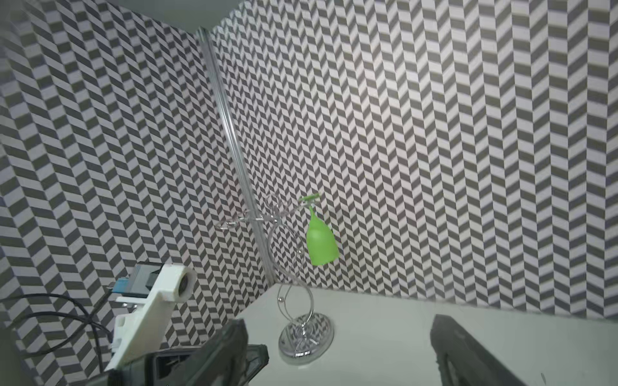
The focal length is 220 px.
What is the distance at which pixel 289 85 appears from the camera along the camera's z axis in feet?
2.12

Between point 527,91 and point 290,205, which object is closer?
point 527,91

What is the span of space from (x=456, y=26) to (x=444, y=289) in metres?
0.56

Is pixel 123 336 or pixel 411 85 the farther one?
pixel 411 85

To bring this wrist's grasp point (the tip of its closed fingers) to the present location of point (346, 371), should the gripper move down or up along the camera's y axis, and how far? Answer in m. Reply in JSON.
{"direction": "down", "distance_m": 0.287}

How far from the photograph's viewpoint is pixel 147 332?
185 mm

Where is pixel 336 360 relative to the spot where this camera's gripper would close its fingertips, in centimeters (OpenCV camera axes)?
(2.2, 28.6, 39.7)

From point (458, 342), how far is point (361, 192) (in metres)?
0.55

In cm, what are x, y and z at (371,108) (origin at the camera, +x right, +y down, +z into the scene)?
(11.7, -22.3, 54.8)

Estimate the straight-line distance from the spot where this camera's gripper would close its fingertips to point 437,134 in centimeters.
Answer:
51.1

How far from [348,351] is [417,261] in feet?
0.91

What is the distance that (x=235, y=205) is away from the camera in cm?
80.3

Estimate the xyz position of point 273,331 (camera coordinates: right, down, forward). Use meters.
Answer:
(-0.154, 0.353, 0.630)

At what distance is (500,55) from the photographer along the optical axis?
410 mm

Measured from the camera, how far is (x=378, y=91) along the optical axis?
0.53 metres

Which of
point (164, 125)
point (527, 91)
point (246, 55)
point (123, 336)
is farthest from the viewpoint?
point (246, 55)

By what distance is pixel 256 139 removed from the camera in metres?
0.76

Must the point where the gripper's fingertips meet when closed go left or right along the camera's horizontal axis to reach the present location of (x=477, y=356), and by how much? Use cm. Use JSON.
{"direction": "right", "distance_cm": 4.6}

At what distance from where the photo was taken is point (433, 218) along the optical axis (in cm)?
54.4

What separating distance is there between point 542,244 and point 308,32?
72.4cm

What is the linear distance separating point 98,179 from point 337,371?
2.251ft

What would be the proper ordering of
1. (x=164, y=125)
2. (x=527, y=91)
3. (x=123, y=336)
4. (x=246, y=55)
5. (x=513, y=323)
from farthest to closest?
(x=246, y=55) > (x=164, y=125) > (x=513, y=323) > (x=527, y=91) > (x=123, y=336)

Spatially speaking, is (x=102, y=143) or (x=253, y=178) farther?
(x=253, y=178)

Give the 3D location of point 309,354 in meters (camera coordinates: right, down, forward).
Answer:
(-0.041, 0.342, 0.516)

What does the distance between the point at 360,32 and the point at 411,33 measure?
121 millimetres

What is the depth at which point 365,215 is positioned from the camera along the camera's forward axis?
0.63 meters

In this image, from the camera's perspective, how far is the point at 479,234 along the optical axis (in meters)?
0.50
